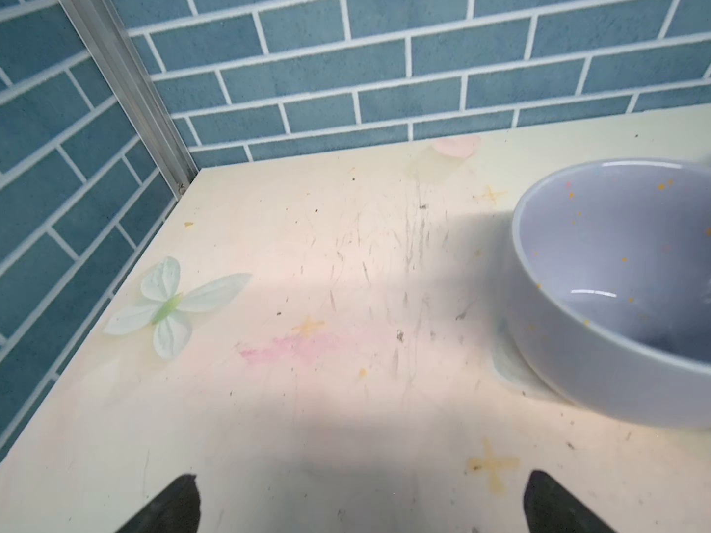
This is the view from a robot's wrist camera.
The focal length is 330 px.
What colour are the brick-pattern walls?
The walls are blue with pale lines between the bricks.

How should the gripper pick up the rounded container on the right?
Grip it gently by the rim or side wall and keep it level, as it may be breakable.

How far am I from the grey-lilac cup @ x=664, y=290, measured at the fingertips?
19.1 cm

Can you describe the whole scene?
A pale, scuffed surface with pink and yellow marks sits in a corner between walls with a blue brick pattern. A rounded lilac container stands on the right, and a pale green and white butterfly shape is on the left. Two dark gripper tips show at the bottom edge.

